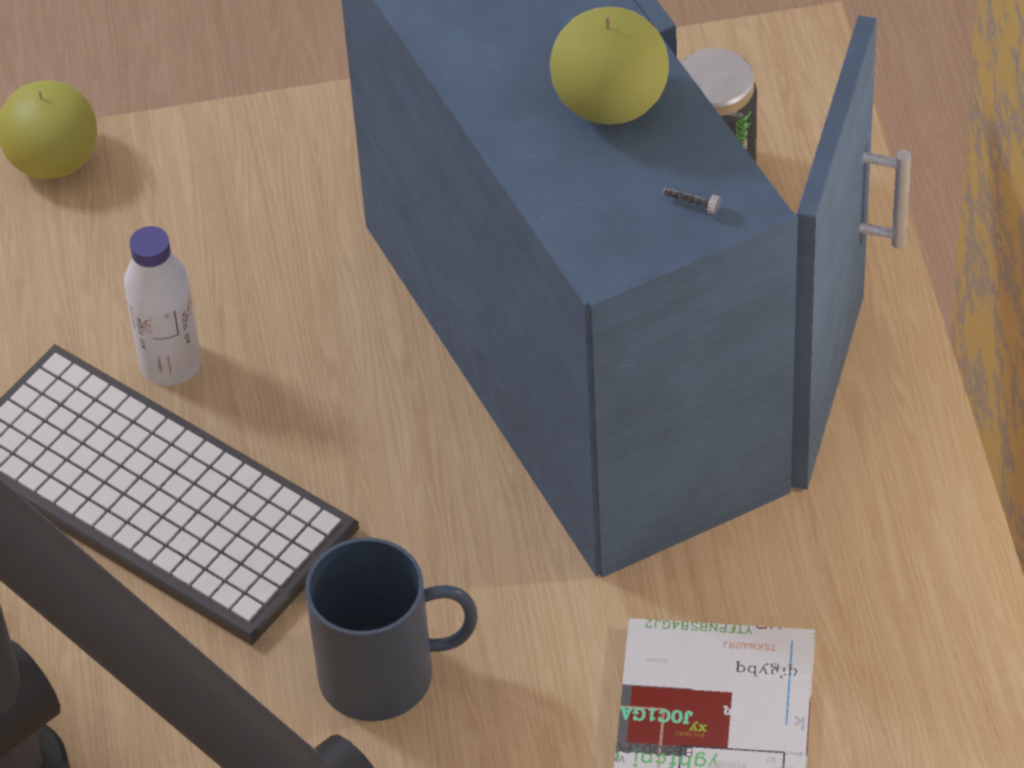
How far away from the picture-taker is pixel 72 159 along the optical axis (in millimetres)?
3164

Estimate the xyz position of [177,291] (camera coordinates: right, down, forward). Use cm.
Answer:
(-25.4, -7.0, 298.8)

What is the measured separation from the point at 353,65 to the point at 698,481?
41.6 centimetres

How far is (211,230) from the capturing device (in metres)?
3.16

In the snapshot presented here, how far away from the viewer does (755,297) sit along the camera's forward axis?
276.8 cm

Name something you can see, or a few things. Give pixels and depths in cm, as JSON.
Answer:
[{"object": "bolt", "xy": [696, 200], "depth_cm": 272.4}, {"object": "bottle", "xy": [161, 310], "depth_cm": 299.2}]

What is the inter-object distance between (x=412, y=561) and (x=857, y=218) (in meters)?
0.44

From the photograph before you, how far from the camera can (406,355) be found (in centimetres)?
307.4

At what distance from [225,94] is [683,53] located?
940 mm

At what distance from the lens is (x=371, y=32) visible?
290.8 cm

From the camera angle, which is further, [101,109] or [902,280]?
[101,109]

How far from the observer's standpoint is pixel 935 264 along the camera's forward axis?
3910 mm

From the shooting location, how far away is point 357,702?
284.9 cm

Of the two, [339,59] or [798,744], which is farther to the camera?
[339,59]

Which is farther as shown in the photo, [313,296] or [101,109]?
[101,109]

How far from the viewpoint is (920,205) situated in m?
3.96

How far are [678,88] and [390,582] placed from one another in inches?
16.35

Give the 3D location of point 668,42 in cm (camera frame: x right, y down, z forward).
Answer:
(11.3, -24.7, 284.9)
